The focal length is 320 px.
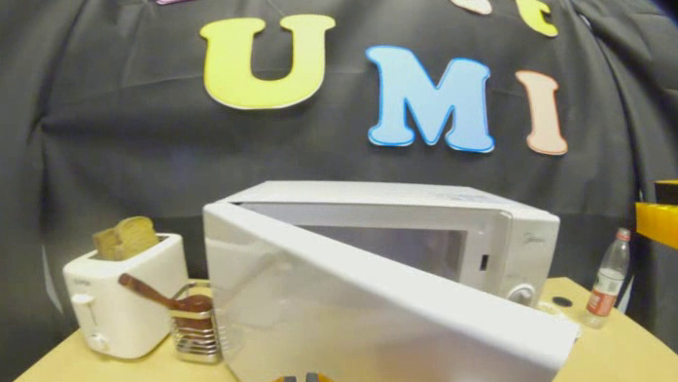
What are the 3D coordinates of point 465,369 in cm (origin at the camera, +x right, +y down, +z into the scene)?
(5.1, 7.3, 9.2)

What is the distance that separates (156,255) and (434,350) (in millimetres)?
487

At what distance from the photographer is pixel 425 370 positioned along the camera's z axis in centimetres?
10.5

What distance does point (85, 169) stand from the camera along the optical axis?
624 mm

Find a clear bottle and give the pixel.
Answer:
(607,278)

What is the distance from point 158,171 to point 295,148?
0.350 metres

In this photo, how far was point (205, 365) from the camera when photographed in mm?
366

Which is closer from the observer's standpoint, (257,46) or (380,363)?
(380,363)

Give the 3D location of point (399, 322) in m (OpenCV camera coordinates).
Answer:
(0.027, 0.061, 0.119)

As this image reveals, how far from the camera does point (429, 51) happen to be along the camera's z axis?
0.774 m

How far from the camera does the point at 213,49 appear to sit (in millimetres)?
703

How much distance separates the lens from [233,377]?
34.7cm

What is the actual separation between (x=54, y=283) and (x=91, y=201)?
1.068 ft

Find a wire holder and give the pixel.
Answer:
(193, 330)

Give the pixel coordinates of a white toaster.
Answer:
(124, 294)

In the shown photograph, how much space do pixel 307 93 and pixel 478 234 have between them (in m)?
0.570

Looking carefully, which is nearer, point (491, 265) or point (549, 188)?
point (491, 265)

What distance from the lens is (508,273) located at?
33.8cm

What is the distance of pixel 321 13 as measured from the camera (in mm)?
742

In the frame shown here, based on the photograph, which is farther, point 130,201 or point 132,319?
point 130,201
